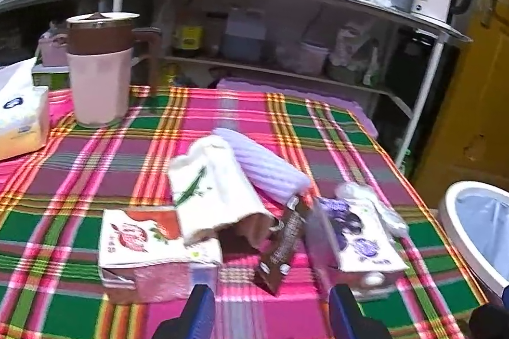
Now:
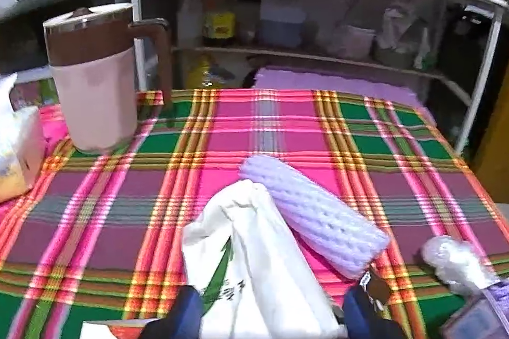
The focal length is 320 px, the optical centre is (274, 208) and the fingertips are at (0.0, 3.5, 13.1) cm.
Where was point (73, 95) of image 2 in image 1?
[84, 79]
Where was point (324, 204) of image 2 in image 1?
[266, 157]
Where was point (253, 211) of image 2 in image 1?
[223, 151]
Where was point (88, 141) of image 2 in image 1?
[91, 116]
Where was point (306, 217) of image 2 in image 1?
[254, 164]
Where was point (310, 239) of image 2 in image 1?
[256, 178]
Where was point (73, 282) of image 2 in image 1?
[85, 204]
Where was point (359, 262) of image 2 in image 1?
[287, 190]
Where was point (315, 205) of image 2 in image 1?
[260, 157]
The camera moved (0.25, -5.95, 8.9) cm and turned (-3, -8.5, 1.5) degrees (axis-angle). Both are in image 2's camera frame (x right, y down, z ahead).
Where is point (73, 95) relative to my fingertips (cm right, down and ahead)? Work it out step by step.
Match in image 1: (84, 79)
Lens distortion: too large to triangulate
Depth ≈ 22.8 cm
Right of the camera ≈ -17.6 cm
Down from the camera ≈ -10.0 cm
From the fingertips = (right, down, depth) - fingertips = (-17.6, -10.0, 22.8) - (0.0, 3.5, 13.1) = (-17.6, -13.5, 9.7) cm
Would the fingertips close on that exact spot? no
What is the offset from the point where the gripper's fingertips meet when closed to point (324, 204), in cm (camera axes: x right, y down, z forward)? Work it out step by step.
Match in image 1: (266, 157)
Lens distortion: small
Corrected for the turn = (266, 157) rotated by (3, 8.5, -1.5) degrees = (312, 139)
Shift in y = 139 - 204 = -65 px
Pixels from centre = 139 - 208 = -69 px
Depth = (focal length · move down - pixels from centre · move ahead) / shift = (320 · (-5.95) - (-69) · 8.9) / (-65) = (-1904 - (-614.1)) / (-65) = -1289.9 / (-65) = 19.8 cm
Right of the camera = (x - centre x) · depth / focal length = (324 - 274) · 19.8 / 320 = 3.1 cm
Down from the camera = (y - centre y) · depth / focal length = (204 - 208) · 19.8 / 320 = -0.2 cm
From the fingertips = (right, down, depth) - fingertips = (3.1, -0.2, 19.8) - (0.0, 3.5, 13.1) = (3.1, -3.7, 6.7) cm
Would the fingertips close on that exact spot? no
